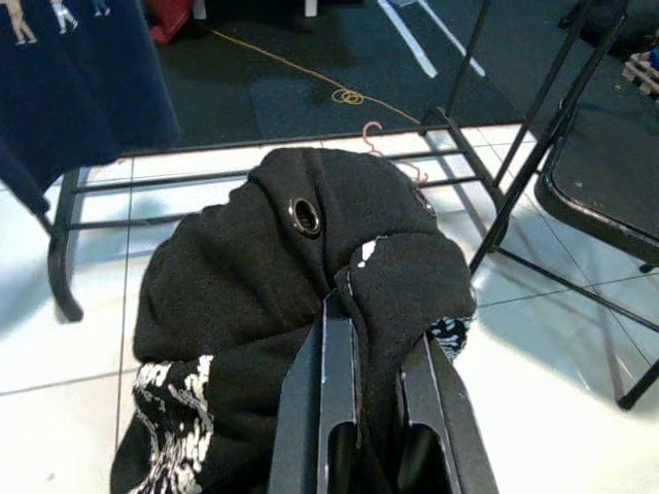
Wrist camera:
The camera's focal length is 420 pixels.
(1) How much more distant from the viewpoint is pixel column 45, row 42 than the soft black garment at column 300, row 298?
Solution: Around 17.0 in deeper.
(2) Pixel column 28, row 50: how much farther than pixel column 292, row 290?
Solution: About 16.5 in.
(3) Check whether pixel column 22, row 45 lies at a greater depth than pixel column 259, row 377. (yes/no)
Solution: Yes
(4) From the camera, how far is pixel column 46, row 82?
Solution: Roughly 22.7 in.
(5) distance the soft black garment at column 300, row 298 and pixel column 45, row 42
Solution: Around 24.9 in.
